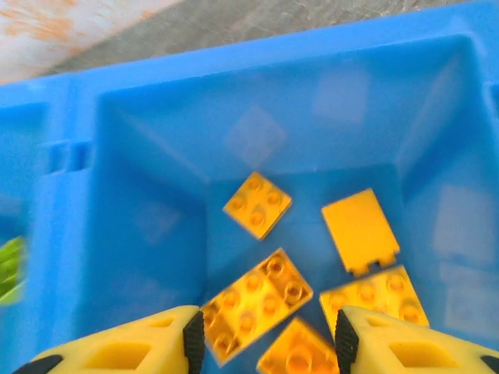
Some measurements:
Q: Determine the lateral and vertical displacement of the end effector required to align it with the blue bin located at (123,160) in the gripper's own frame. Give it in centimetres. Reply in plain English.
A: It's 6.0 centimeters left and 2.7 centimeters up.
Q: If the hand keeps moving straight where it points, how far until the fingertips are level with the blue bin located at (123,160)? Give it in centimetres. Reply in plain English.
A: It's 5.9 centimeters.
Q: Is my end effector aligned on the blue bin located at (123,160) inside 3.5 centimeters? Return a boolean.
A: false
